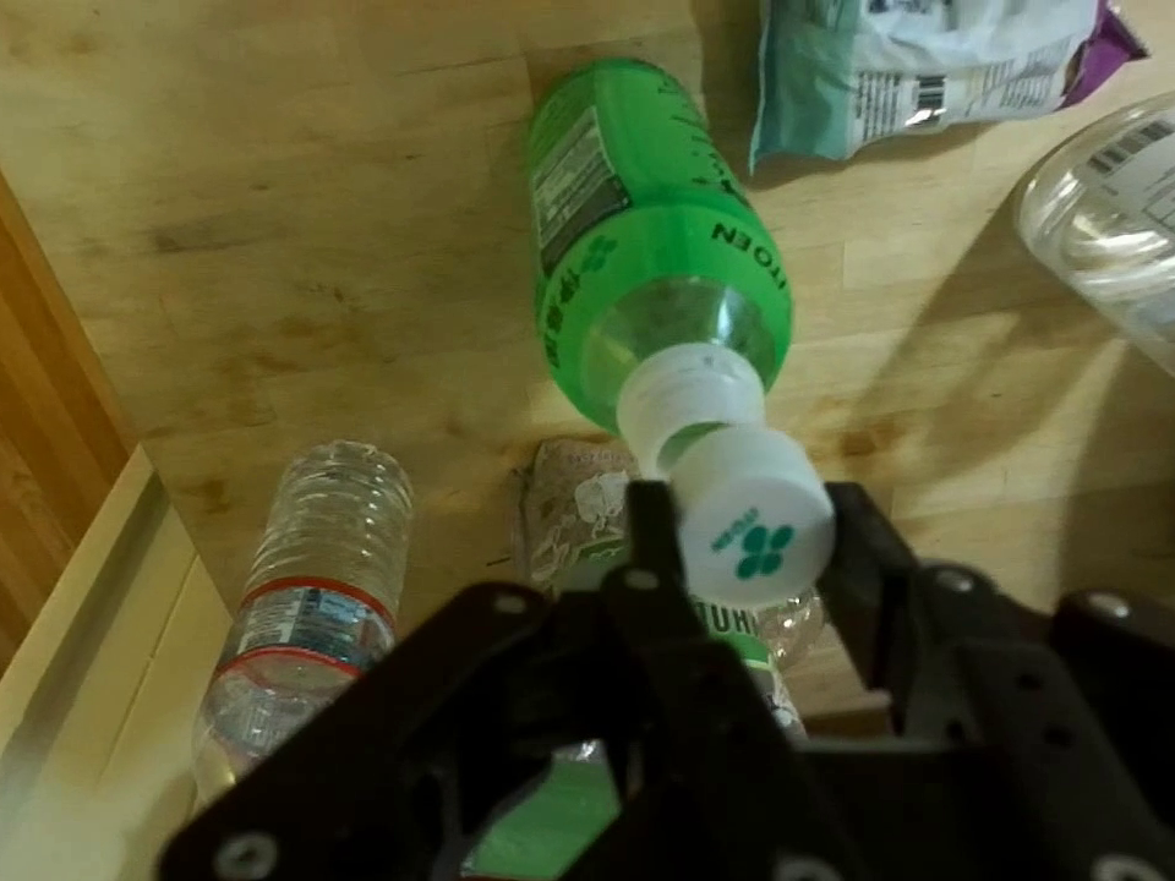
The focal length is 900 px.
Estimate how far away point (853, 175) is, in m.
0.362
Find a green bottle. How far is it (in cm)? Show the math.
Location: (665, 297)
Edges: (547, 358), (791, 312)
Apparent size = √((791 - 547)² + (358 - 312)²) = 248 px
Physical size ≈ 5.9 cm
Distance from the camera = focal length × physical size / apparent size = 900 × 5.9 / 248 = 21.4 cm
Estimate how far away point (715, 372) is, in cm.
18.4
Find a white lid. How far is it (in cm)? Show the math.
Location: (758, 530)
Edges: (739, 426), (769, 603)
Apparent size = √((769 - 739)² + (603 - 426)²) = 180 px
Physical size ≈ 3.2 cm
Distance from the camera = focal length × physical size / apparent size = 900 × 3.2 / 180 = 16.0 cm
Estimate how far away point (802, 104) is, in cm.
30.7
